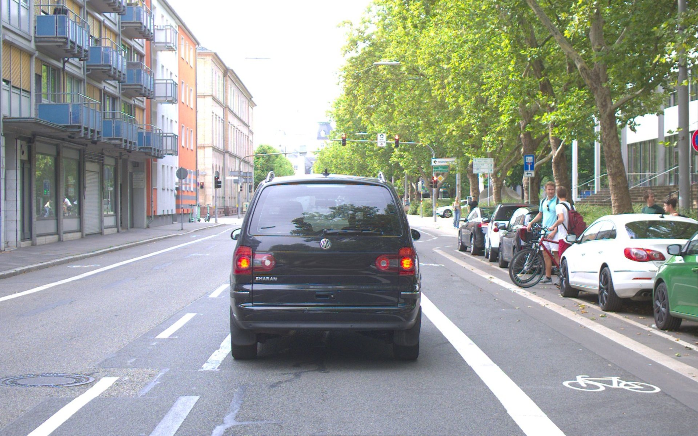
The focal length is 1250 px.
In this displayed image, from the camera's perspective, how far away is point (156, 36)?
59.1 meters

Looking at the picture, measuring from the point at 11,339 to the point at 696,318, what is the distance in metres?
7.69

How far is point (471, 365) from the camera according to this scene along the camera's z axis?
1149 centimetres

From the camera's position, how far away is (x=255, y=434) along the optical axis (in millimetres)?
8064

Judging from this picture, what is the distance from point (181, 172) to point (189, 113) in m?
5.89

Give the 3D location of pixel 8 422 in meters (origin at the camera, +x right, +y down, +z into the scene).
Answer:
(-2.29, 1.40, 8.43)

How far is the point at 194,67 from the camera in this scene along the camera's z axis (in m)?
78.9

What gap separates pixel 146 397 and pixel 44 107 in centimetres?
3139

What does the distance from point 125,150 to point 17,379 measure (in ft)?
146

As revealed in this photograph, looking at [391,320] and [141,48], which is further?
[141,48]

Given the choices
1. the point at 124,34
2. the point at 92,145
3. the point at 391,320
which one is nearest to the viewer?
the point at 391,320

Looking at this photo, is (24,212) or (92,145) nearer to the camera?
(24,212)

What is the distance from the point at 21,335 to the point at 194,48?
66.5 m

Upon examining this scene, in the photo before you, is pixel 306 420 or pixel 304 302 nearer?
pixel 306 420

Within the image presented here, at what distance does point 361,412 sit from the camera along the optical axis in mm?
8942

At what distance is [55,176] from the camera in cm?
4329

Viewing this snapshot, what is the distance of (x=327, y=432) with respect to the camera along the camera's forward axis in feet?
26.8

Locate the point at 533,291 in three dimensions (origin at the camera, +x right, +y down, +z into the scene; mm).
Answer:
(3243, 1352, 21679)

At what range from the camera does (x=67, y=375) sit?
10.6 metres

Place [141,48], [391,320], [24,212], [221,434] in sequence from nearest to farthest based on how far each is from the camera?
[221,434], [391,320], [24,212], [141,48]

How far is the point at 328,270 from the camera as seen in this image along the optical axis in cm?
1055

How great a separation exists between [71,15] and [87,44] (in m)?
1.66

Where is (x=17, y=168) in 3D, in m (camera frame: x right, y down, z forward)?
(-9.77, -1.34, 36.98)
